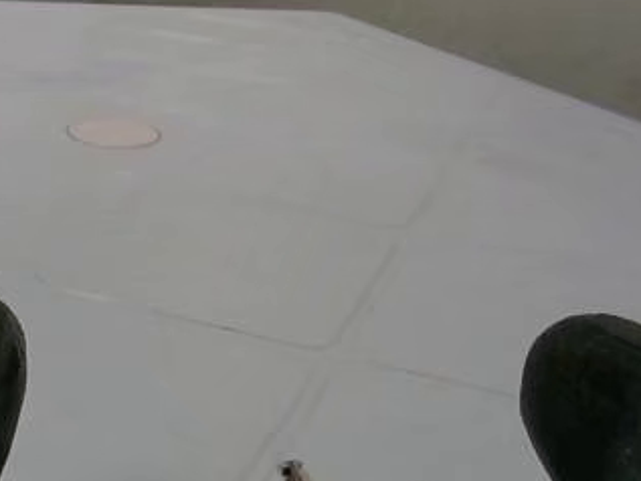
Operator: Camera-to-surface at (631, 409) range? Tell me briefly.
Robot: The surface at (631, 409) is at a depth of 85 mm.
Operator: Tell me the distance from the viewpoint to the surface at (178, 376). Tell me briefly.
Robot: The surface at (178, 376) is at a depth of 243 mm.
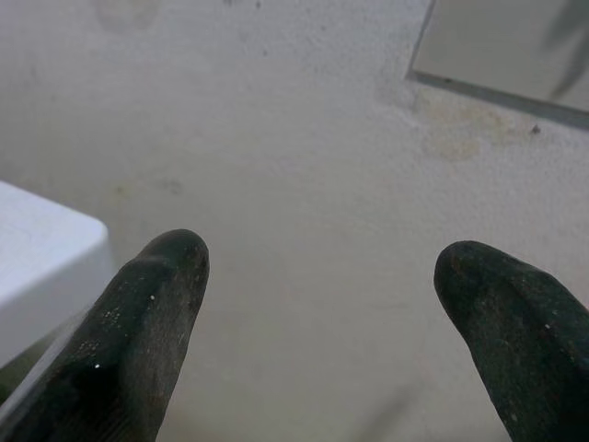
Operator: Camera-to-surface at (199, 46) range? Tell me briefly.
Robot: The surface at (199, 46) is at a depth of 306 mm.
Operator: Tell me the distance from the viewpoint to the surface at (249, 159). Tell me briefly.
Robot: The surface at (249, 159) is at a depth of 339 mm.
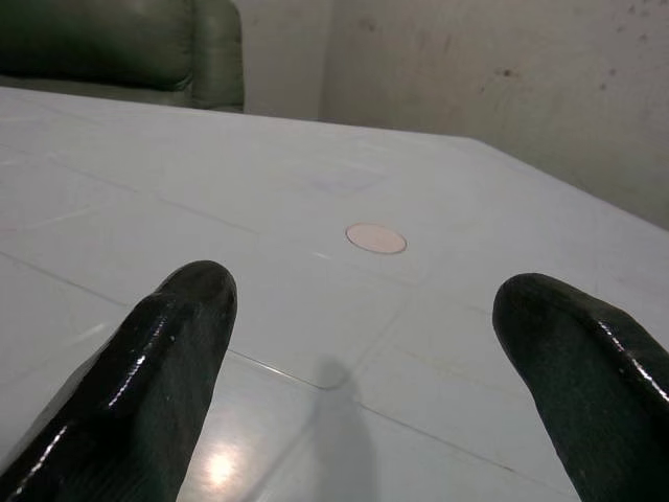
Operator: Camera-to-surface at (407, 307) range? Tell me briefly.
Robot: The surface at (407, 307) is at a depth of 269 mm.
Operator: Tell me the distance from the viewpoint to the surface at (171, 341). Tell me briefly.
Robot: The surface at (171, 341) is at a depth of 66 mm.
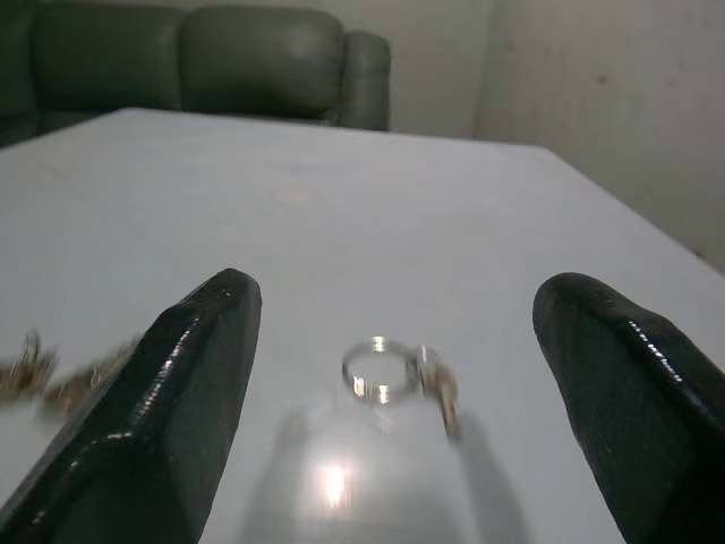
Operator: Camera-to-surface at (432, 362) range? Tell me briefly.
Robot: The surface at (432, 362) is at a depth of 260 mm.
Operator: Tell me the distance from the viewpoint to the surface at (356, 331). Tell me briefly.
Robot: The surface at (356, 331) is at a depth of 282 mm.
